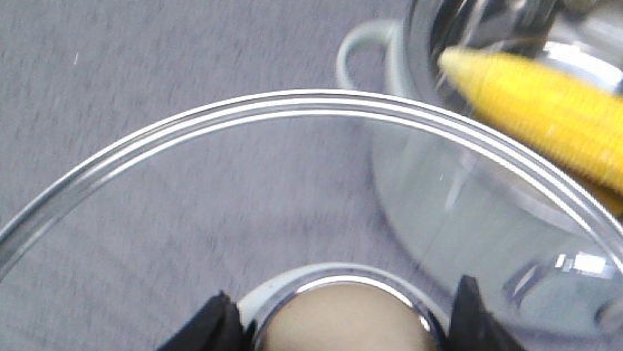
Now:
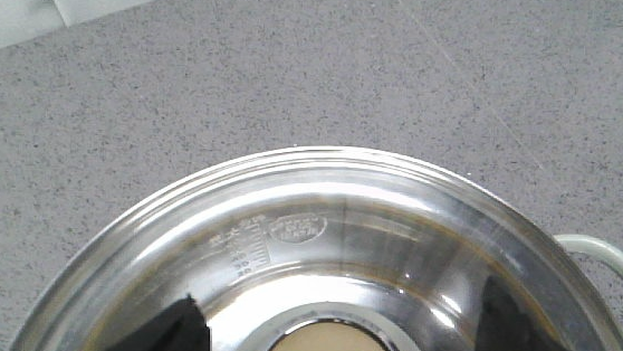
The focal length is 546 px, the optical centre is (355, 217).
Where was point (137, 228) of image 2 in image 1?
out of view
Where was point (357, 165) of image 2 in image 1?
out of view
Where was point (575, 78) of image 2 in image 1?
out of view
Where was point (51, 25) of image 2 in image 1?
out of view
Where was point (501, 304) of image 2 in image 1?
on the gripper
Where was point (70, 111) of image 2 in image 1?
out of view
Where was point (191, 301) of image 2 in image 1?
on the gripper
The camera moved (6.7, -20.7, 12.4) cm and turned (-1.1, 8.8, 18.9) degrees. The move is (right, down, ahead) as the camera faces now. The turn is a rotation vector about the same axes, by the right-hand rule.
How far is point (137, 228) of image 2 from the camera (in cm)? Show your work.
Match in image 1: out of view, so can't triangulate
Estimated depth ~ 23.1 cm
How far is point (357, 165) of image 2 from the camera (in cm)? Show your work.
Match in image 1: out of view, so can't triangulate
Estimated depth ~ 24.6 cm
